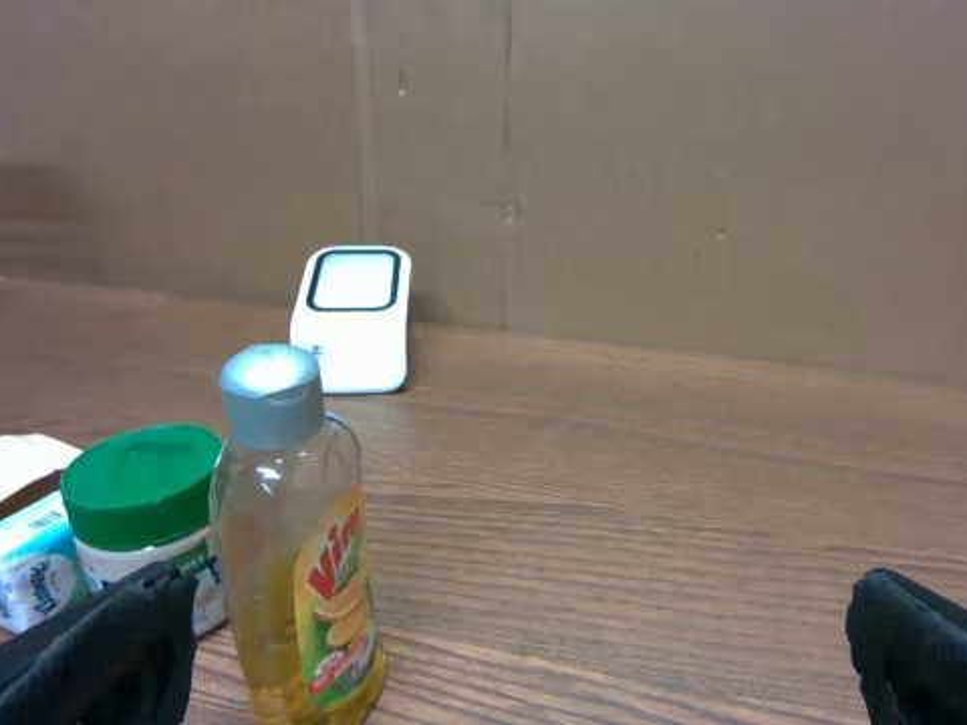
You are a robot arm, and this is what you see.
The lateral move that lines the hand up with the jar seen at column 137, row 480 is 17.3 centimetres to the left.
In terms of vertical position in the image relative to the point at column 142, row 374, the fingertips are further down.
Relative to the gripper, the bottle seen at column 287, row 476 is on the left.
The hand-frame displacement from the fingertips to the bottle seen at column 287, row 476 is 8.2 centimetres to the left, 5.1 centimetres down and 10.5 centimetres forward.
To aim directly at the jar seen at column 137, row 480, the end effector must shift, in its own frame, down.
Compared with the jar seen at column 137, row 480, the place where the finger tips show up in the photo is lower.
